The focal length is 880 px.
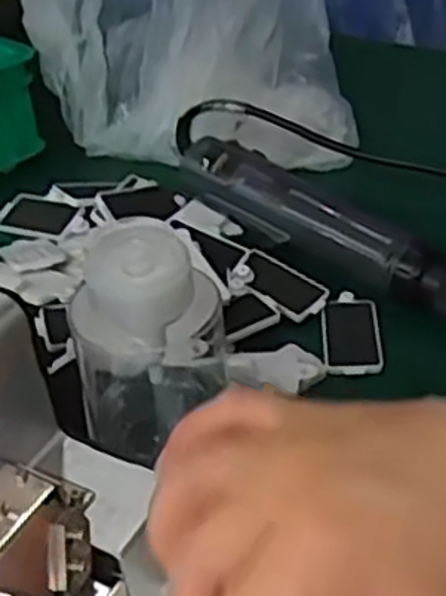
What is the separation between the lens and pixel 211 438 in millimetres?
293

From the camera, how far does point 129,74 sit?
66.4 centimetres

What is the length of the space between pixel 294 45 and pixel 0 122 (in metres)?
0.219

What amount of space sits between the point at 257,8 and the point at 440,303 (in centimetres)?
26.6

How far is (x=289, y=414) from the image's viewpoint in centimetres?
29.5

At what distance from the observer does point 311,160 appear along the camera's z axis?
2.095 ft

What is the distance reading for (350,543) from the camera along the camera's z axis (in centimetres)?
24.0

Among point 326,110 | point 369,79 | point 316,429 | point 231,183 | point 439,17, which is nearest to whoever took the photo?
point 316,429

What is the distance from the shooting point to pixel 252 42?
650mm

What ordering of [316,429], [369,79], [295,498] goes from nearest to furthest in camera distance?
[295,498] < [316,429] < [369,79]

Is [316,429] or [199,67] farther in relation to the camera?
[199,67]

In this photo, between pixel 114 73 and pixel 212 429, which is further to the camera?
pixel 114 73

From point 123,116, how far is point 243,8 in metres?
0.131

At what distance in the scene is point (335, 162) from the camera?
632 millimetres

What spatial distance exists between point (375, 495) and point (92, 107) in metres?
0.489

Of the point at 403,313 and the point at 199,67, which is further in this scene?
the point at 199,67

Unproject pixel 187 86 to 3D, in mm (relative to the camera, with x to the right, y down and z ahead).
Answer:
(-24, -148, 630)

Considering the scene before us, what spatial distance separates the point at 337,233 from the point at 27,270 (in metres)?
0.185

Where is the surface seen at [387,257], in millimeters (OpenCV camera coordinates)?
(96, -24, 508)

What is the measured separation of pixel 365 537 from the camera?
24.0cm

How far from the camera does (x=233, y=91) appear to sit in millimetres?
635

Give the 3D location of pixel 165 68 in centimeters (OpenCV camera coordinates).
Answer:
(-4.0, -16.1, 63.3)

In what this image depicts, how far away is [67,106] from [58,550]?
439mm
